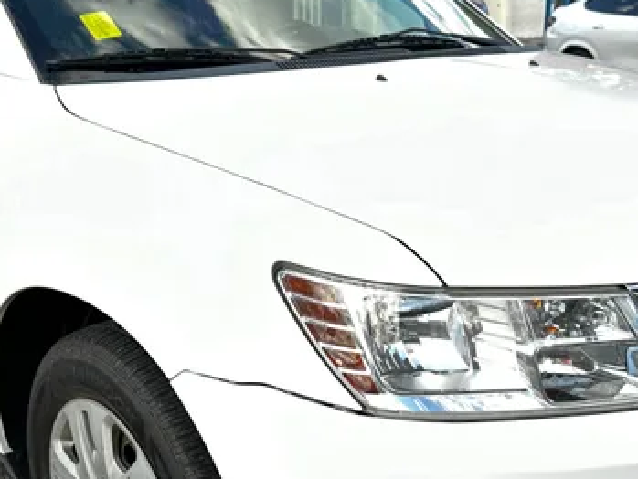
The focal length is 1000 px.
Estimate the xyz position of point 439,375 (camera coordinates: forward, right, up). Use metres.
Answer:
(1.54, 0.19, -0.21)

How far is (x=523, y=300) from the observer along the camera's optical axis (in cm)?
155

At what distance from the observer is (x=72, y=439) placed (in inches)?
81.8

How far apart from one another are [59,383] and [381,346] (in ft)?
2.58

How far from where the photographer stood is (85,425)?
78.7 inches

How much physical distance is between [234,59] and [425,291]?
44.4 inches

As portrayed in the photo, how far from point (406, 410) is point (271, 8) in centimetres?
153

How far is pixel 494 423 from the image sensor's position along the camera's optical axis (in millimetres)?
1492

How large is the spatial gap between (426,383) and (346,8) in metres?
1.65

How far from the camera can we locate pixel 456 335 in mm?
1549

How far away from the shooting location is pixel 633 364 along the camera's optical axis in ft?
5.11

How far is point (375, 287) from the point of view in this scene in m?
1.55

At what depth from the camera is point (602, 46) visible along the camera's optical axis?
1217 cm

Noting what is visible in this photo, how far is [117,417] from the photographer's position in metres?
1.86

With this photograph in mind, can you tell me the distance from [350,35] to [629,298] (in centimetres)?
144

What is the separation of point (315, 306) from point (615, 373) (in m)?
0.48

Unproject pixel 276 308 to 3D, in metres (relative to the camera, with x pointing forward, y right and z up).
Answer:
(1.60, -0.07, -0.11)

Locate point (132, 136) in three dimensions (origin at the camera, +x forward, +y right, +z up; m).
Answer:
(1.99, -0.37, 0.20)
